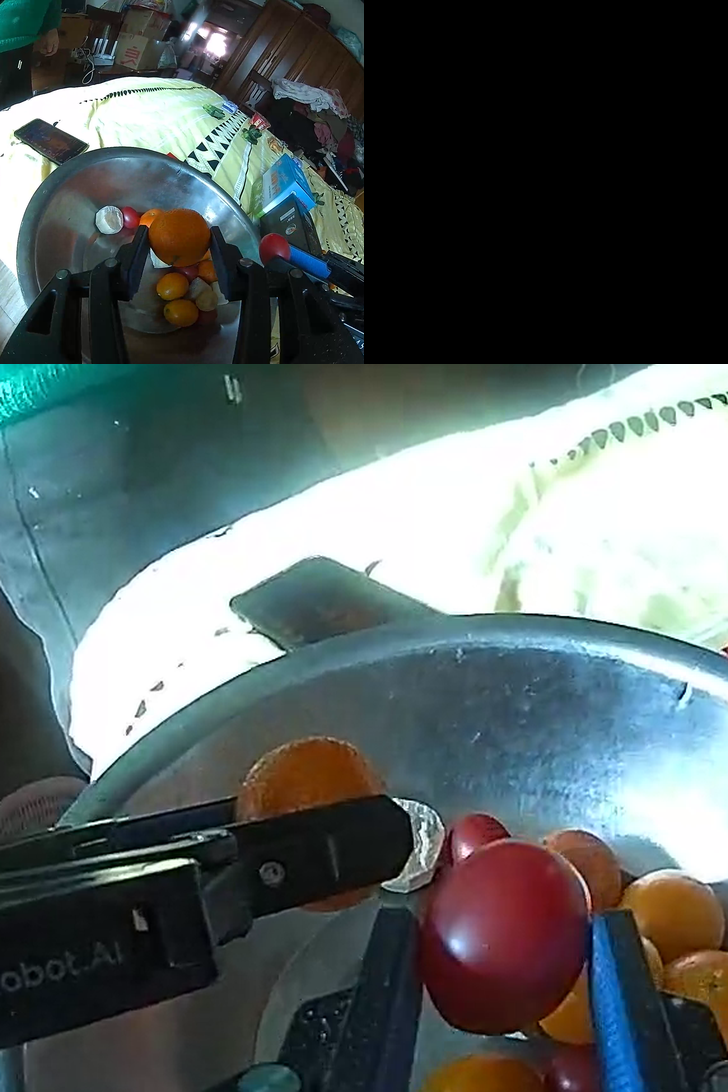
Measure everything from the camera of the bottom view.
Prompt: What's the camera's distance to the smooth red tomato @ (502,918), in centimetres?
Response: 10.9 cm

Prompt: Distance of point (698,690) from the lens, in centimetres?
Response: 26.3 cm

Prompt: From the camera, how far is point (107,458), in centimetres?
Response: 59.3 cm

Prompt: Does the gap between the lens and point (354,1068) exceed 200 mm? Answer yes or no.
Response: No

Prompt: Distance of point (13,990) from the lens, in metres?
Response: 0.090 m

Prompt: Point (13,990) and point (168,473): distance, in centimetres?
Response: 60.7 cm

